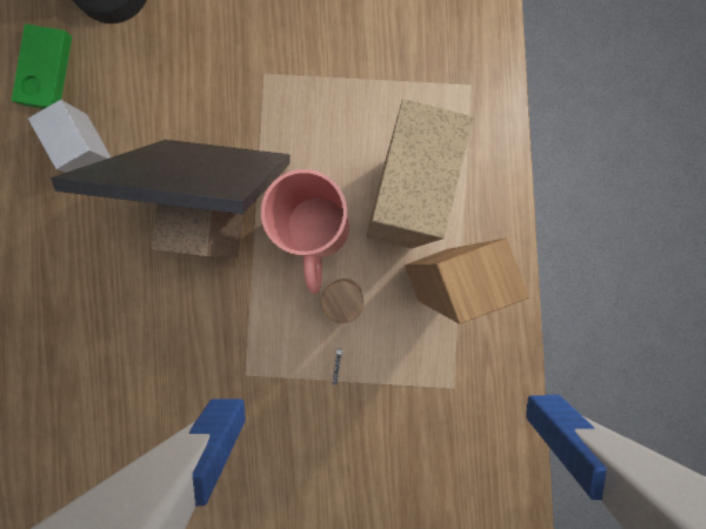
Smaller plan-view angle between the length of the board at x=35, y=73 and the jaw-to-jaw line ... 80°
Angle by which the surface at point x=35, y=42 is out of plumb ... 90°
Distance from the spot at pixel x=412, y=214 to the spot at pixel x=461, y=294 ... 0.066 m
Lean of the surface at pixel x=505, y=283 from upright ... 90°
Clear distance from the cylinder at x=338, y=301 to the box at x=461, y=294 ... 0.057 m
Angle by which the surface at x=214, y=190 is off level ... 59°
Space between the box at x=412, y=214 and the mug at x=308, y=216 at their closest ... 0.021 m
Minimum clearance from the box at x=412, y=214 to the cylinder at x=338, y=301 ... 0.051 m
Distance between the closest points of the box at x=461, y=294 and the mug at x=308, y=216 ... 0.073 m
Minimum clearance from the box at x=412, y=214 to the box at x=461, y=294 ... 0.014 m
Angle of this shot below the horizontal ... 89°
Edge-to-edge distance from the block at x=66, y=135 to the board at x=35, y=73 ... 0.019 m
